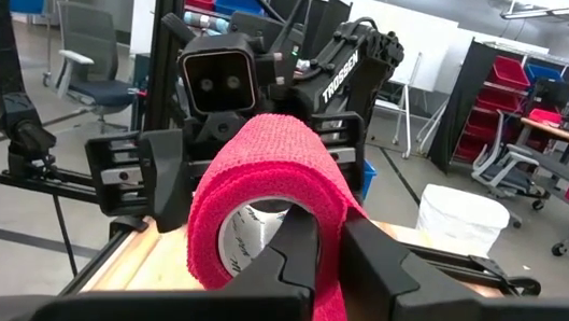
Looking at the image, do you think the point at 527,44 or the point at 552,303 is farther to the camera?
the point at 527,44

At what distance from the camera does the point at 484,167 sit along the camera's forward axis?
3186 mm

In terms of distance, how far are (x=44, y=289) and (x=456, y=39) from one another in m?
4.937

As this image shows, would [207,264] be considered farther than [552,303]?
Yes

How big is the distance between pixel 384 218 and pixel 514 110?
2.403 metres

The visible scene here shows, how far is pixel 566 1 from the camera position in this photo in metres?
3.980

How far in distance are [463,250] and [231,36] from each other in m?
0.779

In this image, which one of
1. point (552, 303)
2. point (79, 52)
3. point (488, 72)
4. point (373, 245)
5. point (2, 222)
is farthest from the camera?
point (488, 72)

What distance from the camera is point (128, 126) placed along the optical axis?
304.2 centimetres

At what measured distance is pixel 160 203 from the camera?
0.529ft

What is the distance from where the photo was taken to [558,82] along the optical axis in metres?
3.625

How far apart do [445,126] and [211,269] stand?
475.9 centimetres

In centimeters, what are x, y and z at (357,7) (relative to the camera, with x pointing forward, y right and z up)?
(437.3, 93.3, 195.2)

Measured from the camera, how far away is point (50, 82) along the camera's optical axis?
3.791 metres

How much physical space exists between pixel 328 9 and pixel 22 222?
3.315 metres

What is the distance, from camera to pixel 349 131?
0.766 ft

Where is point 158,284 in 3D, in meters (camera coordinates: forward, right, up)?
(0.515, -0.185, -0.183)

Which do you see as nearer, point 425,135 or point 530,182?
point 530,182

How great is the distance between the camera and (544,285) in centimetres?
234.3

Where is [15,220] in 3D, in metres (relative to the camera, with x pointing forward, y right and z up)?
(1.861, -1.418, -0.315)

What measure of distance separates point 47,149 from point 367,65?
611 mm

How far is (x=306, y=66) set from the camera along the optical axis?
429mm

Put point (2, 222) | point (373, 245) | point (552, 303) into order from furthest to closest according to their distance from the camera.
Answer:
1. point (2, 222)
2. point (373, 245)
3. point (552, 303)
